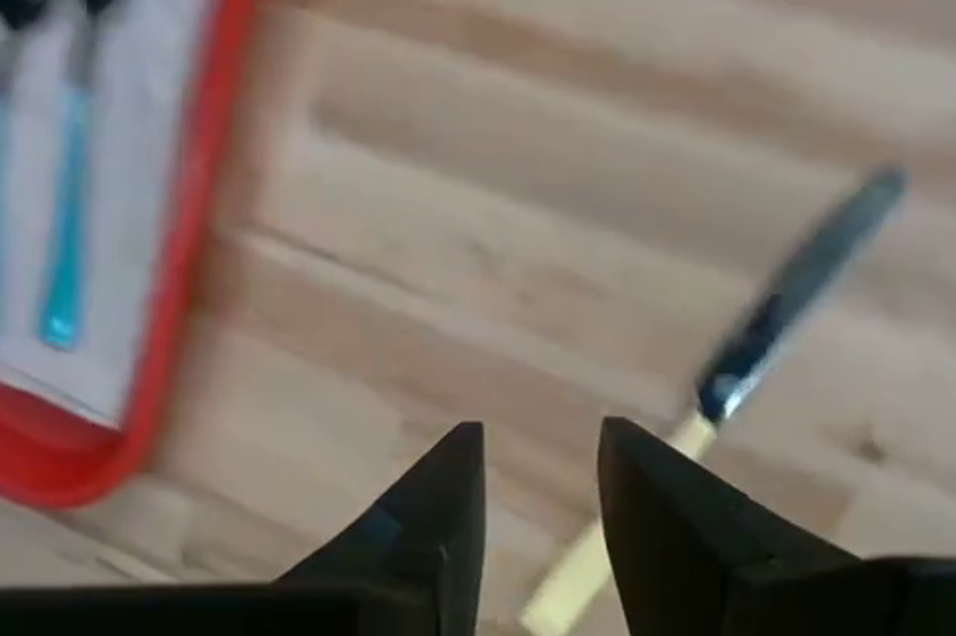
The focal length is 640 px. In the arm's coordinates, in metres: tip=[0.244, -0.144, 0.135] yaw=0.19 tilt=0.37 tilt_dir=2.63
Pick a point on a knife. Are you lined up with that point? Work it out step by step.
Knife: pixel (763, 354)
Spot straight below the gripper: (616, 337)
Error right in the image ≈ 0.054 m
Error up in the image ≈ -0.005 m
Image right, in the arm's axes = (cos(yaw), sin(yaw)) = (cos(0.19), sin(0.19)) = (0.982, 0.189)
Image up, in the arm's axes = (-sin(yaw), cos(yaw)) = (-0.189, 0.982)
Move = error right * image right + error up * image up = 0.054 * (0.982, 0.189) + (-0.005) * (-0.189, 0.982) = (0.054, 0.005) m
Target = tip + move = (0.244, -0.144) + (0.054, 0.005) = (0.298, -0.139) m
Distance to move = sqrt(0.054^2 + 0.005^2) = 0.054 m
Lined up (within 0.02 m)? 0.054 >= 0.02, so no
